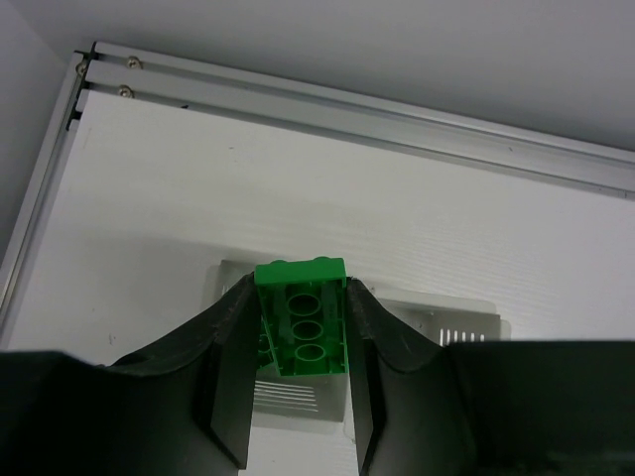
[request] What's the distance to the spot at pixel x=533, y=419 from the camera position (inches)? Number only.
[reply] 1.2
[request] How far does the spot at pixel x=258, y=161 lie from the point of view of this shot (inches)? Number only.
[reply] 12.8
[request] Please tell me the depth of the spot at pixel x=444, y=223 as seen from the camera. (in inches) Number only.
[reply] 13.0
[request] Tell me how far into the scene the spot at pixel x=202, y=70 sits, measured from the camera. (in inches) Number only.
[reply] 13.8
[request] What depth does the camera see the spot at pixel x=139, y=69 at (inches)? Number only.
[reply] 13.7
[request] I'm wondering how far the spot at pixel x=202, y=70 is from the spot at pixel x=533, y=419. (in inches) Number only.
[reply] 15.0
